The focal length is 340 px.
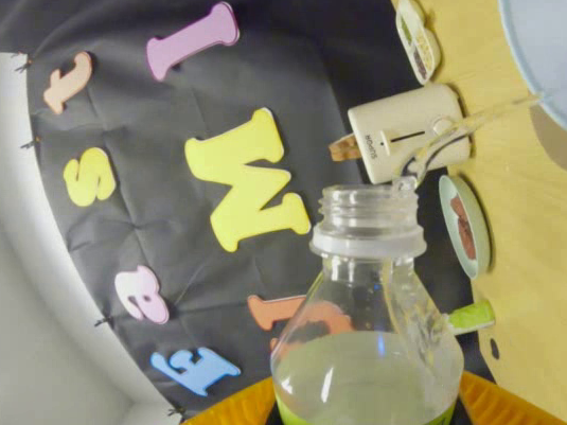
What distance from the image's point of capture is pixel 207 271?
2.974ft

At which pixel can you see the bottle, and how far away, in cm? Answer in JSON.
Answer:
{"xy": [368, 371], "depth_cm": 7.7}

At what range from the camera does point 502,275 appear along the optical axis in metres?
0.421

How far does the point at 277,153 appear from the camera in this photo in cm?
76.0

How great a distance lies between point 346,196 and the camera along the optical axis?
8.5cm

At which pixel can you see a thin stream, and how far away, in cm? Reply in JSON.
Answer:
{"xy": [484, 119], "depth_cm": 34.6}

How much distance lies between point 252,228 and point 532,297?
0.635m

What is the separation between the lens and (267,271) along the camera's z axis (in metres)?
0.848

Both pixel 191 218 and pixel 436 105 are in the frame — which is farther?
pixel 191 218

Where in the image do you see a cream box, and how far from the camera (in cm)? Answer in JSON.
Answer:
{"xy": [405, 128], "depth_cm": 39.7}

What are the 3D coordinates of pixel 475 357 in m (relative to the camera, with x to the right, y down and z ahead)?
(0.467, 0.428, 0.691)

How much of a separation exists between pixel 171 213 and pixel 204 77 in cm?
40.7

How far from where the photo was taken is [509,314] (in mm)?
420

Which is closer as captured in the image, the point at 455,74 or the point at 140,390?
the point at 455,74

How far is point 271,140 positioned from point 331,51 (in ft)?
0.862

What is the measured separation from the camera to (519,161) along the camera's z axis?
0.294 metres

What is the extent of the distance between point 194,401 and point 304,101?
4.104 ft

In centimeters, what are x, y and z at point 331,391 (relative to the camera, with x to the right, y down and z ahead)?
(1.0, 5.4, 7.7)

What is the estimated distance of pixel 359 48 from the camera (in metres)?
0.637

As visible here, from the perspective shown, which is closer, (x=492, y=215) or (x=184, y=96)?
(x=492, y=215)

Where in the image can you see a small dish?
(465, 227)
